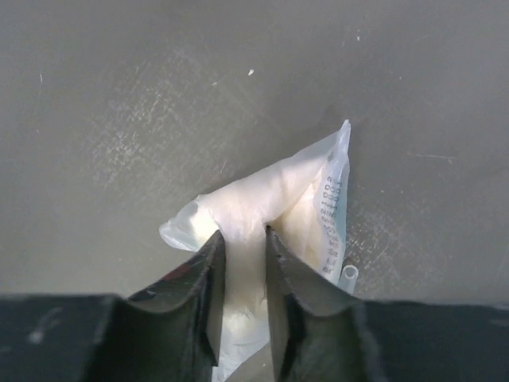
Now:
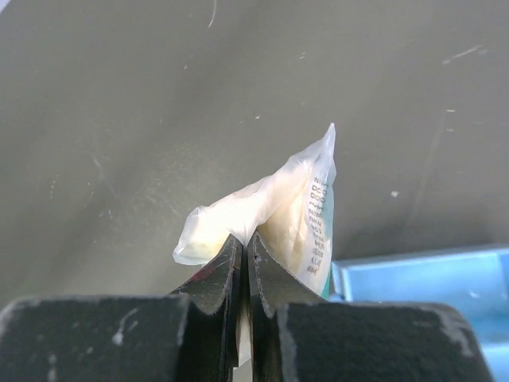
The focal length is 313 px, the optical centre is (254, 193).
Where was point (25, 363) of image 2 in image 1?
on the gripper
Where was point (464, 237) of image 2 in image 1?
out of view
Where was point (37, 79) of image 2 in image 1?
out of view
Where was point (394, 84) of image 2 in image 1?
out of view
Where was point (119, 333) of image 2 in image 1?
on the gripper
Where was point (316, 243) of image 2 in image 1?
moved
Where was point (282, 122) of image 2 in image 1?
[310, 83]
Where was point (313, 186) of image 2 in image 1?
moved
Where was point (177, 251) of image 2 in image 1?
moved
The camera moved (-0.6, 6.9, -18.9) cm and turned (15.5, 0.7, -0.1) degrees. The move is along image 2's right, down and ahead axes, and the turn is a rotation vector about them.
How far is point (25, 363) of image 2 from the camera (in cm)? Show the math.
In image 1: it moves with the camera, so can't triangulate
Depth ≈ 2.9 cm
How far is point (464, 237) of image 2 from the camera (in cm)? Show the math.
In image 1: out of view, so can't triangulate
Depth ≈ 31.8 cm
